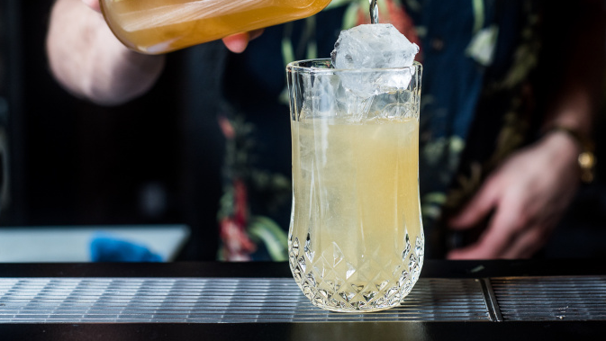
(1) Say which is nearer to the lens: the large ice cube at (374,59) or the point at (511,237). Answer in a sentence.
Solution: Looking at the large ice cube at (374,59) and the point at (511,237), the camera sits closer to the large ice cube at (374,59).
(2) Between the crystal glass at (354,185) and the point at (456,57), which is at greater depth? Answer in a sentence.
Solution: Of the crystal glass at (354,185) and the point at (456,57), the more distant from the viewpoint is the point at (456,57).
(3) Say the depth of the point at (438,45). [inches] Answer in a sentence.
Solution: The distance between the lens and the point at (438,45) is 39.2in.
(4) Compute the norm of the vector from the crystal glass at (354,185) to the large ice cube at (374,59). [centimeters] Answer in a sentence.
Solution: From the crystal glass at (354,185) to the large ice cube at (374,59) it is 7.2cm.
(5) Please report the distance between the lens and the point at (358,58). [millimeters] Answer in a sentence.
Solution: The point at (358,58) is at a depth of 652mm.
